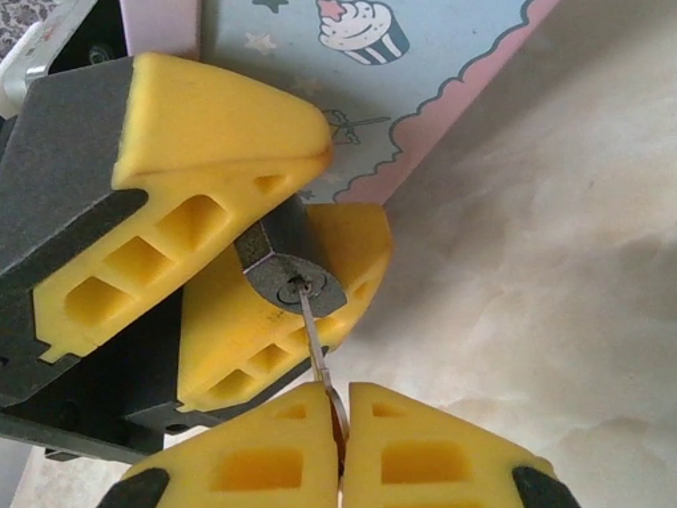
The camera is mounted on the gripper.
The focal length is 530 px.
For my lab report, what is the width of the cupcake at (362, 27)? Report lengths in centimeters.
1.6
